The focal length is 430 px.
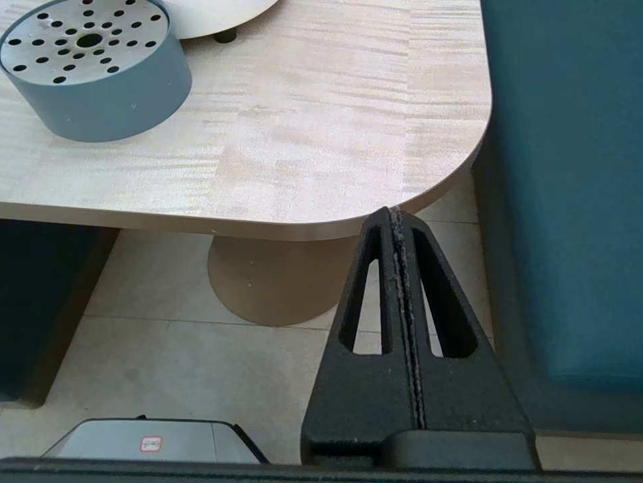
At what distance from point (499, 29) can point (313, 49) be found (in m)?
0.711

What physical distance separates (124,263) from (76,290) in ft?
0.489

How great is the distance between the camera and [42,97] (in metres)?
0.305

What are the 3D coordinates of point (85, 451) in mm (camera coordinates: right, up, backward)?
(-370, -330, -701)

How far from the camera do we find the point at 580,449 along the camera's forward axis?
2.638ft

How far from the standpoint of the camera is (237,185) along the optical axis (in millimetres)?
304

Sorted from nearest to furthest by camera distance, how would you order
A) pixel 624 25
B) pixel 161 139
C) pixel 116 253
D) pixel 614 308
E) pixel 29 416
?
pixel 161 139
pixel 614 308
pixel 624 25
pixel 29 416
pixel 116 253

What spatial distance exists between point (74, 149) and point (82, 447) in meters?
0.567

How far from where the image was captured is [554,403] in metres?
0.644

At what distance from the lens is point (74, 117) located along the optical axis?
0.317m

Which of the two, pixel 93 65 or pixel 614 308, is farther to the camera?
pixel 614 308

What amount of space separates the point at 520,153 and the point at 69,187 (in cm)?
67.9

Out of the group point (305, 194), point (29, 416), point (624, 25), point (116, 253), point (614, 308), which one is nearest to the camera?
point (305, 194)

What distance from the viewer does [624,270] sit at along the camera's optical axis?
58.5 centimetres

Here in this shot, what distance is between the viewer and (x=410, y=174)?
0.296 metres

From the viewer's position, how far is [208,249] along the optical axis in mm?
1131

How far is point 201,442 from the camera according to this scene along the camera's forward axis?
0.689 m

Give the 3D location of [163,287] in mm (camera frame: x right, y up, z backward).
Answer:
(-386, -112, -1086)

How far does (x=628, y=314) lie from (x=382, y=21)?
499mm

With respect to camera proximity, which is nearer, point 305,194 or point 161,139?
point 305,194

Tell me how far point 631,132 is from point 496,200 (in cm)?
25.1

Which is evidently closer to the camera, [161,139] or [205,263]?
[161,139]

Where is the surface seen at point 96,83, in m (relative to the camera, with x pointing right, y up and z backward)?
(-0.150, 0.106, -0.300)
